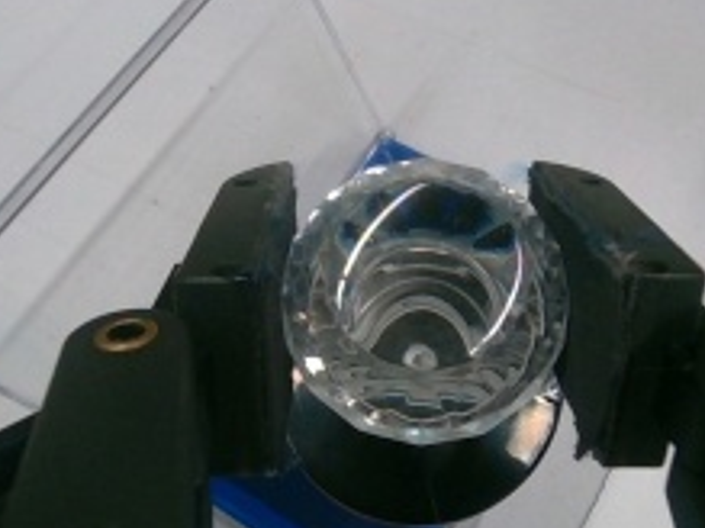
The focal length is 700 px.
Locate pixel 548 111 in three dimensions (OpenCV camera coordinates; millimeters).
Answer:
(76, -59, 267)

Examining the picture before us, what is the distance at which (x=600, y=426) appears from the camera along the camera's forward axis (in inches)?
3.41

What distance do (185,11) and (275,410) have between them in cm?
12.9

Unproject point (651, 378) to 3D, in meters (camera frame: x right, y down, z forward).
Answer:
(0.036, 0.014, 0.082)

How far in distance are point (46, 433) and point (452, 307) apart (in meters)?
0.06

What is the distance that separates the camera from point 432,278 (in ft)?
0.32

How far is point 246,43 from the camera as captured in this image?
20.4 centimetres

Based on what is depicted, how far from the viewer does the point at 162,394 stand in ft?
0.23

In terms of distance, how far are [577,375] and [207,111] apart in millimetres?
158

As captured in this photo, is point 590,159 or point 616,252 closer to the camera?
point 616,252

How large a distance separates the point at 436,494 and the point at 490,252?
3.9cm

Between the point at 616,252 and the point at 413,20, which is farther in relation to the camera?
the point at 413,20

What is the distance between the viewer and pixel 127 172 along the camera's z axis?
26.8 centimetres

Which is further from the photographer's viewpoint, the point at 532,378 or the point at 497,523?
the point at 497,523

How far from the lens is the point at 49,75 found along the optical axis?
11.37 inches

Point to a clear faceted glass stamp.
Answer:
[426, 304]

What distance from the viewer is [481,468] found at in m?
0.11

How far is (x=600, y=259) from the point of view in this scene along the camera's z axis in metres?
0.09
